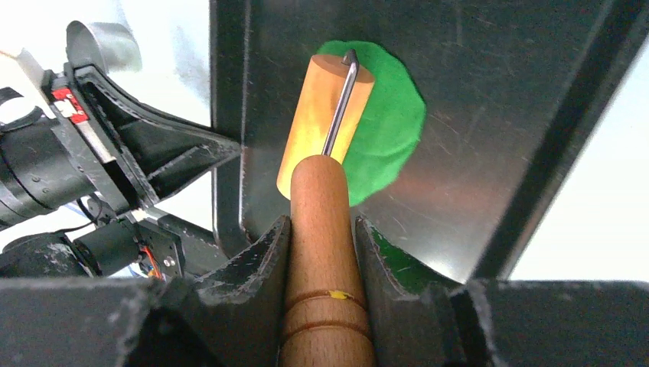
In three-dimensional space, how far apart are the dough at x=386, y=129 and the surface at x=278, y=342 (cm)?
Roughly 15.2 cm.
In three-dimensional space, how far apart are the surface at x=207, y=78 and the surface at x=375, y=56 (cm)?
Roughly 15.3 cm.
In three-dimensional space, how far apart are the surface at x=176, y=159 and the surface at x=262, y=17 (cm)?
Roughly 12.4 cm.
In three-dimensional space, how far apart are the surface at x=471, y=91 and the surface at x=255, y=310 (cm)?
Roughly 16.9 cm.
